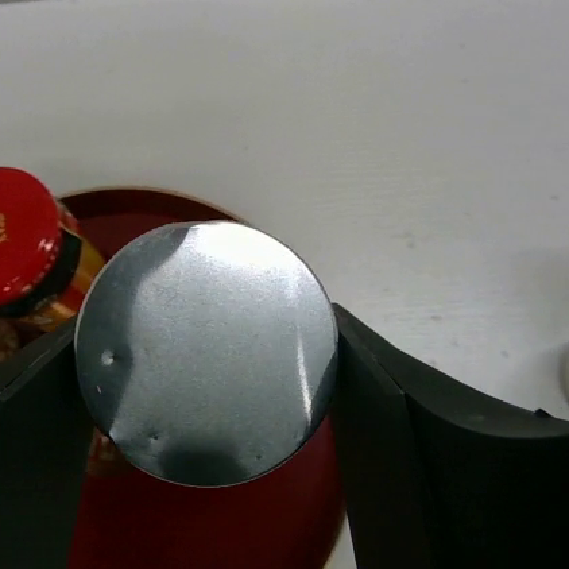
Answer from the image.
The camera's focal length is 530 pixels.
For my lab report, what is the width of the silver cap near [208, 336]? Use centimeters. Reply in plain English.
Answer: About 5.5cm.
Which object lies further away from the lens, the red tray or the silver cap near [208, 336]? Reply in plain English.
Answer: That's the red tray.
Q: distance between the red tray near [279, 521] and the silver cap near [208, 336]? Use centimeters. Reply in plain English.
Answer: I get 24.5cm.
